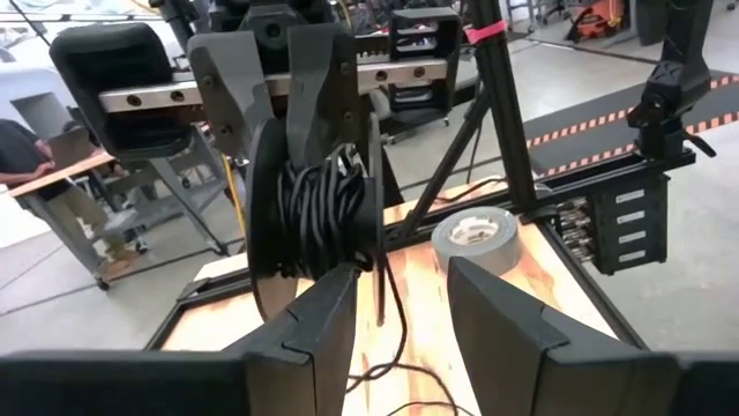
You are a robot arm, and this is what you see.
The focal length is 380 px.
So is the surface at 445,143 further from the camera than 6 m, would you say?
No

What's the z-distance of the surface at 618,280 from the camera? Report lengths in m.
1.38 m

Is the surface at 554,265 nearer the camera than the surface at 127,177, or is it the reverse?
The surface at 554,265

